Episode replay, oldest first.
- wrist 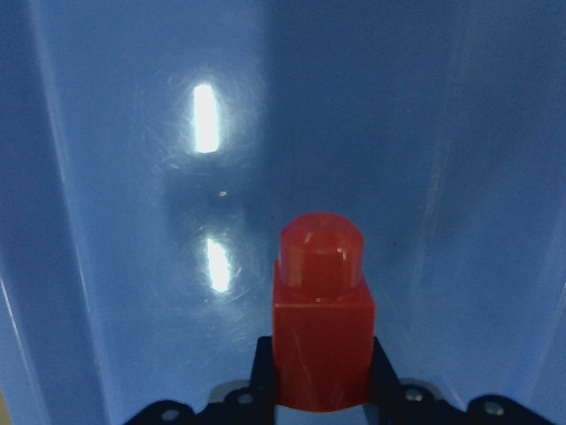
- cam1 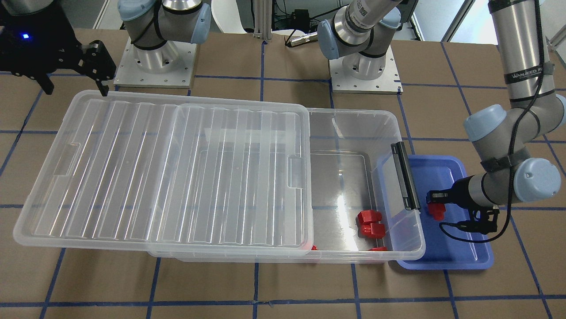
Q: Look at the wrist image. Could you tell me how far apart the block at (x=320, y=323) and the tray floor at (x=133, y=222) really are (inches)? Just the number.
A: 4.0
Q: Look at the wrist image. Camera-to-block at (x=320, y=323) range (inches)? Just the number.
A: 4.9
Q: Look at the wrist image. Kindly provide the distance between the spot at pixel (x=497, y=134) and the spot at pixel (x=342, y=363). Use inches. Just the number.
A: 4.6
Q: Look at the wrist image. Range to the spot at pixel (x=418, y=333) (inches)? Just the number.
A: 8.6
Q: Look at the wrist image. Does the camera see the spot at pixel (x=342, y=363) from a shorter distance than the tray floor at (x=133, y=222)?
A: Yes.
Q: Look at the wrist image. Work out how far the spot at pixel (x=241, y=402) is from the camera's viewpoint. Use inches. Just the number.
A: 4.2
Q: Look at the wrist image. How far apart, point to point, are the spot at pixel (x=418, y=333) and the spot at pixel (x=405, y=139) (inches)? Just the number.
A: 4.2
